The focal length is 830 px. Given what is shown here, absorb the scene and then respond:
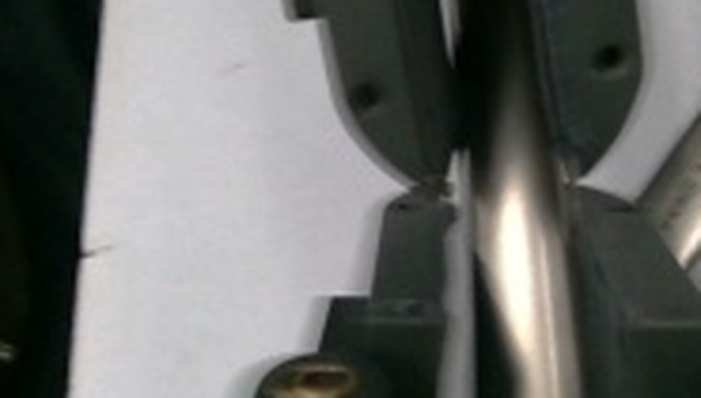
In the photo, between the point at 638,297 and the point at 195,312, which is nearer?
the point at 638,297

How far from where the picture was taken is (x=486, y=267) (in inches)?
3.07

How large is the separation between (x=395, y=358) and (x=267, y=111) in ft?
0.337

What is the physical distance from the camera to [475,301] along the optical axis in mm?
78

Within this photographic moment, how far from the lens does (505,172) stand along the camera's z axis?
0.258ft

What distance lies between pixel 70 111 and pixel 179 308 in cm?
12.1

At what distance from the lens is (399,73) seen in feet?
0.249

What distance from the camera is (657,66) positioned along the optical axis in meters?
0.138

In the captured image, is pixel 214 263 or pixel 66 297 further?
pixel 66 297

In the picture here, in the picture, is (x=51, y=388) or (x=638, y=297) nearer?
(x=638, y=297)

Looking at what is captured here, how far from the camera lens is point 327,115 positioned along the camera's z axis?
15.6cm

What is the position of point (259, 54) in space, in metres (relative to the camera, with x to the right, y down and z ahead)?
(-0.018, -0.029, 0.166)

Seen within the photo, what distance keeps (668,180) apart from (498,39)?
0.182 ft

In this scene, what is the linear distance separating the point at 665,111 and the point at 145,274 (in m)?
0.098

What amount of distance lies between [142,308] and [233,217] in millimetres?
23

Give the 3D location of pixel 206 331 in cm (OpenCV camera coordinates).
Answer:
(-2.5, 2.3, 14.9)

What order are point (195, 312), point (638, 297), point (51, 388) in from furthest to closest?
point (51, 388)
point (195, 312)
point (638, 297)

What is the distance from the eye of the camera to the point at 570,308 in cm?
7.6

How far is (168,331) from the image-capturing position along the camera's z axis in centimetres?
15.1

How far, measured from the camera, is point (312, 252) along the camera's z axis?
0.483 feet

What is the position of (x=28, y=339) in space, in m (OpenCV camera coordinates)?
(-0.088, 0.039, 0.236)

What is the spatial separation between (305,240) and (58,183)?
124 mm

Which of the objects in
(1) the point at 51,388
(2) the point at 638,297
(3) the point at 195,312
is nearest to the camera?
(2) the point at 638,297
